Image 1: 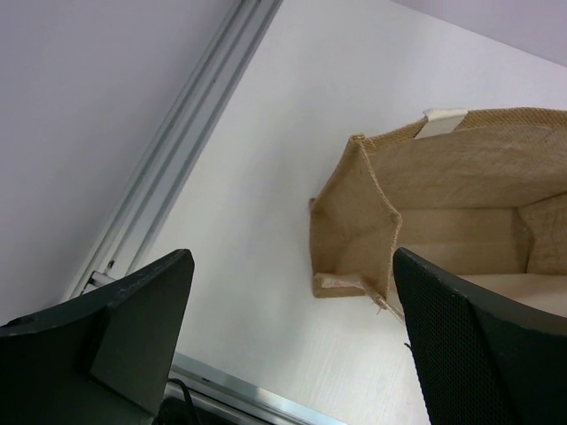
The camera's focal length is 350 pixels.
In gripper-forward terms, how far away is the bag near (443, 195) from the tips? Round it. ~10 in
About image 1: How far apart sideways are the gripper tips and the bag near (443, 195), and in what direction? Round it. 9 in right
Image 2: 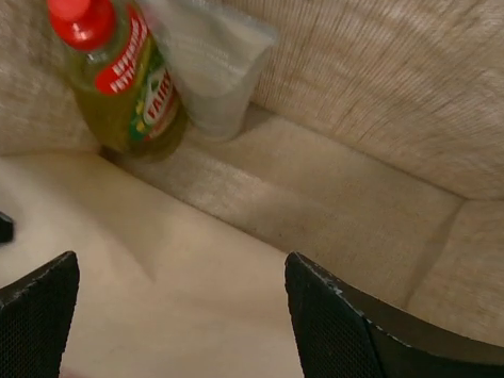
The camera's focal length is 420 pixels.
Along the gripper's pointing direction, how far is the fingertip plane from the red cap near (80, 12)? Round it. ~4 in
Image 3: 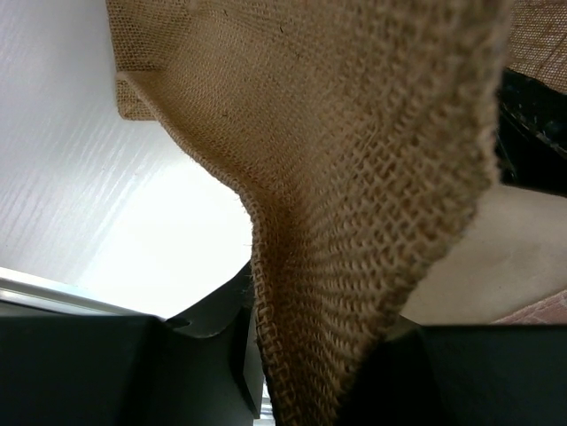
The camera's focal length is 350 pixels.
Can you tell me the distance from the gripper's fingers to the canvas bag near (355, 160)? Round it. ~3 in
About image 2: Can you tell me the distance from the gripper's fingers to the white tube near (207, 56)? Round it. ~5 in
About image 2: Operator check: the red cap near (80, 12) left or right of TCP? left
